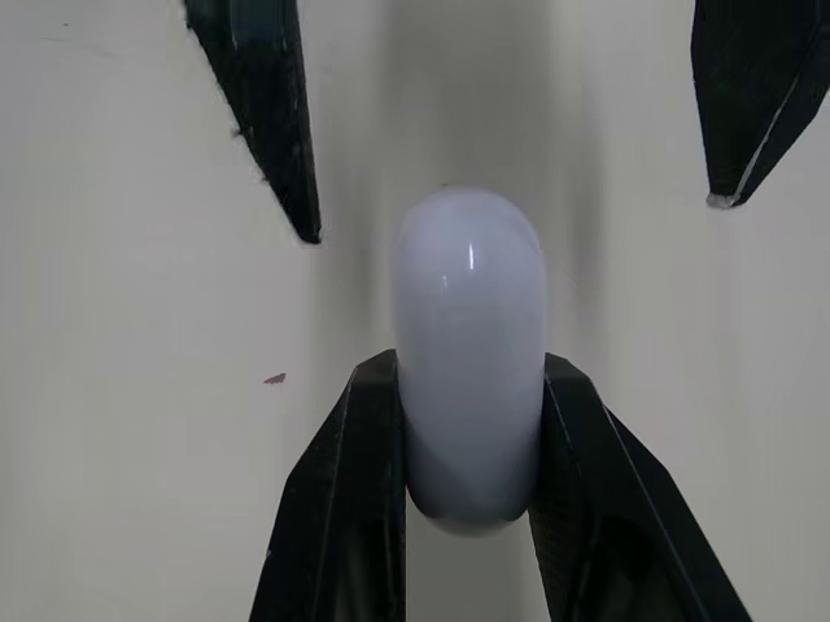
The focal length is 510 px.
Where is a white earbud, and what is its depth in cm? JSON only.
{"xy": [468, 281], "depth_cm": 6.3}
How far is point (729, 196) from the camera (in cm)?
8.8
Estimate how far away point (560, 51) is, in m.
0.20
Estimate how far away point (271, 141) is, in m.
0.07
